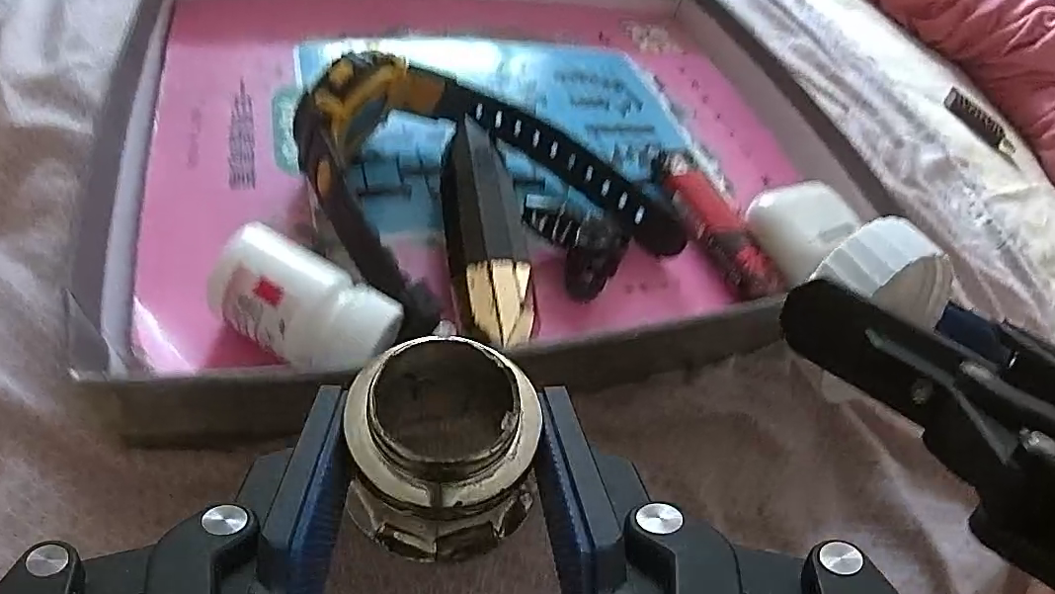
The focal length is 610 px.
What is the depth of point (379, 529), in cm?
10.9
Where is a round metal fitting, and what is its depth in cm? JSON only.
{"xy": [442, 439], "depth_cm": 10.5}
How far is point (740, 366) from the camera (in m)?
0.19
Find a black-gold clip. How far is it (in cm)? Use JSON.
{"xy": [489, 221], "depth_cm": 17.6}
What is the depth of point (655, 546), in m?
0.07
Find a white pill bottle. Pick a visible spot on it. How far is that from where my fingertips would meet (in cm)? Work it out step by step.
Where the fingertips would meet: pixel (447, 405), depth ≈ 13.1 cm
White pill bottle: pixel (301, 300), depth ≈ 14.3 cm
Forward = object depth − fingertip depth = 14.3 − 13.1 = 1.2 cm
Right of the fingertips ≈ -3.5 cm
Down from the fingertips ≈ -2.2 cm
Total distance = √(forward² + right² + down²) = √(1.2² + (-3.5)² + (-2.2)²) = 4.3 cm
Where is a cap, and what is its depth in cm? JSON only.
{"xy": [889, 261], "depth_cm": 11.4}
